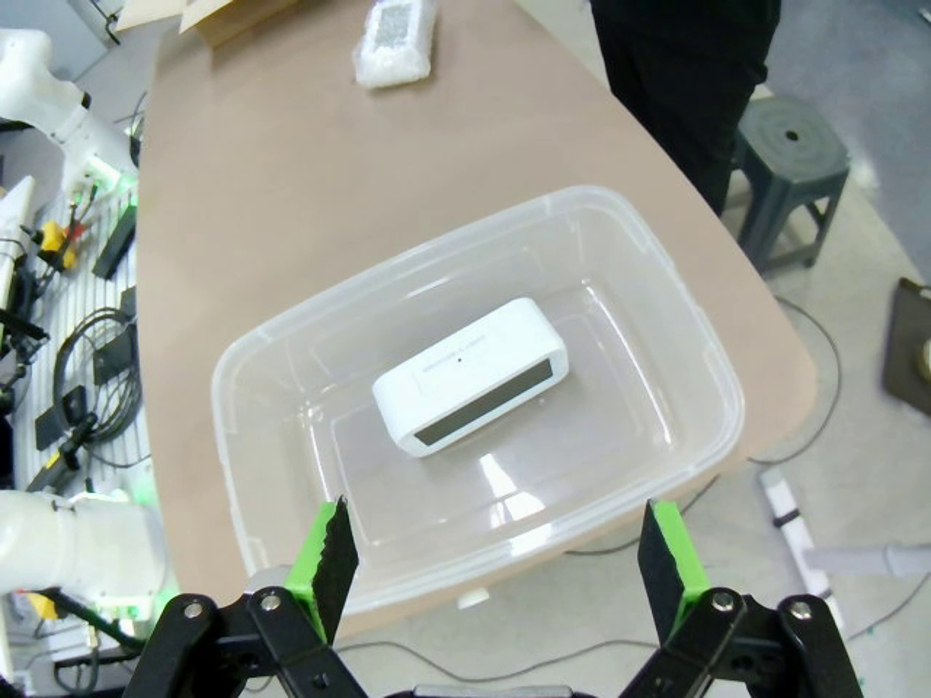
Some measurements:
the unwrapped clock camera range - 351 mm
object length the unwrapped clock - 132 mm
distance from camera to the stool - 972 mm
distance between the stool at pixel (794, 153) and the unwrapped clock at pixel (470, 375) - 1079 mm
